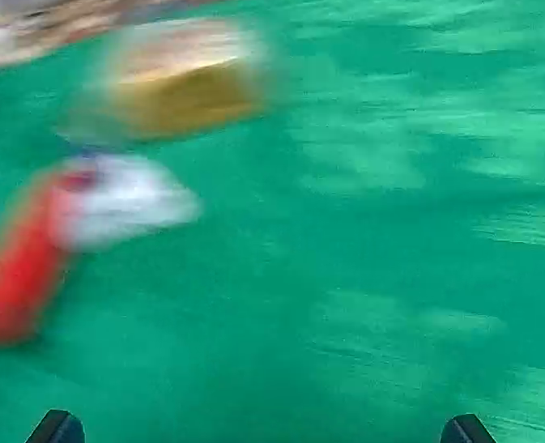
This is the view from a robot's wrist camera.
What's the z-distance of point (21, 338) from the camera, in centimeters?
The camera is 20.4 cm from point (21, 338).
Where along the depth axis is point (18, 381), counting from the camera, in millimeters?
188 mm.
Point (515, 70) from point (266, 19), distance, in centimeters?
It's about 23.1 cm.
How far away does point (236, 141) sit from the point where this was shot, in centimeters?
The camera is 28.4 cm from point (236, 141).
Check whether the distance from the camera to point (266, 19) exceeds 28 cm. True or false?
true
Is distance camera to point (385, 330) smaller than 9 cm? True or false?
false
